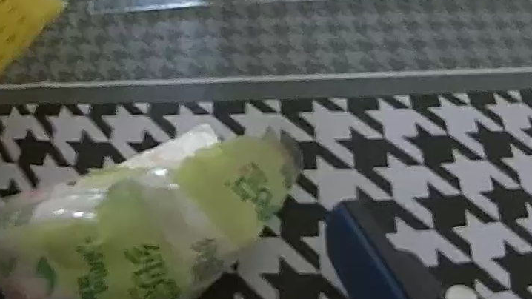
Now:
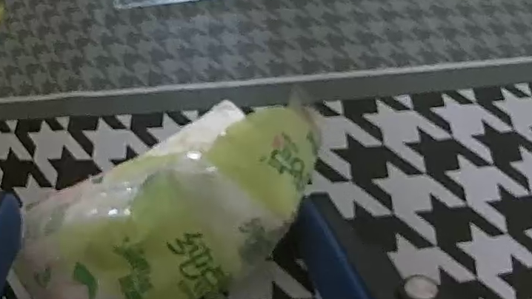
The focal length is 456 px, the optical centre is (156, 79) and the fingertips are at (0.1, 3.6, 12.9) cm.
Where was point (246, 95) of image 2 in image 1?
[193, 91]
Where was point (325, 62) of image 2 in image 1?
[269, 67]
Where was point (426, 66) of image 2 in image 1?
[364, 74]
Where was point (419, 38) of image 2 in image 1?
[362, 49]
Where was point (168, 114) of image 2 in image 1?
[122, 105]
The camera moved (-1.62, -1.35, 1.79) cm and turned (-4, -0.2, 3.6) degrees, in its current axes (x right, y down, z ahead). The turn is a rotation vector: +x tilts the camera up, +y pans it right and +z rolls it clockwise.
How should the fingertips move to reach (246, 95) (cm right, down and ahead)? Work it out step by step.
In image 1: (193, 91)
Lens distortion: small
Corrected for the turn = (193, 91) rotated by (4, 0.2, -3.6) degrees = (194, 57)
Shift in x = 194 - 246 = -52 px
Pixels from centre = 194 - 156 = 38 px
Depth = (focal length * move right - pixels from centre * move ahead) / shift = (456 * (-1.62) - 38 * 1.79) / (-52) = (-738.72 - 68.02) / (-52) = -806.74 / (-52) = 15.5 cm
Right of the camera = (x - centre x) * depth / focal length = (246 - 156) * 15.5 / 456 = 3.1 cm
Down from the camera = (y - centre y) * depth / focal length = (95 - 79) * 15.5 / 456 = 0.5 cm
Offset = (right, down, depth) - fingertips = (3.1, 0.5, 15.5) - (0.1, 3.6, 12.9) = (3.0, -3.1, 2.6) cm
If I closed now, would that point be between the fingertips? no
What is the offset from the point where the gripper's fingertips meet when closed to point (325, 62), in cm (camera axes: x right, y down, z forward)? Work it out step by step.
In image 1: (269, 67)
Lens distortion: too large to triangulate
Depth by eye: about 15.2 cm
Right of the camera: about 5.9 cm
Down from the camera: about -0.6 cm
Offset = (right, down, depth) - fingertips = (5.9, -0.6, 15.2) - (0.1, 3.6, 12.9) = (5.8, -4.2, 2.3) cm
If I closed now, would that point be between the fingertips? no
